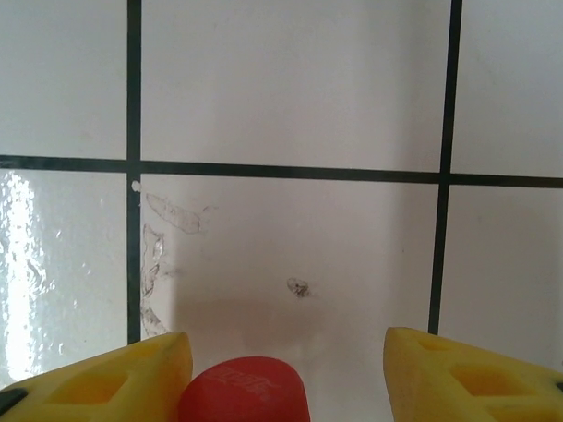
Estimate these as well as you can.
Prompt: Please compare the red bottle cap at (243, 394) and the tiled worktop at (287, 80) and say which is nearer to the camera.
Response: red bottle cap

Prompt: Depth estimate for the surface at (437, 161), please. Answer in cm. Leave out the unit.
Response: 12.2

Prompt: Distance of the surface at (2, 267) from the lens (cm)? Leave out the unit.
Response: 10.3

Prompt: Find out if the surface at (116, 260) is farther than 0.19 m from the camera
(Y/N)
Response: N.

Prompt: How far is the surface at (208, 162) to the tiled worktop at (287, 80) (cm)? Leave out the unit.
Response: 3.5

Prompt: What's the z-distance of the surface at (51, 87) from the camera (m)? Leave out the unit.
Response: 0.101

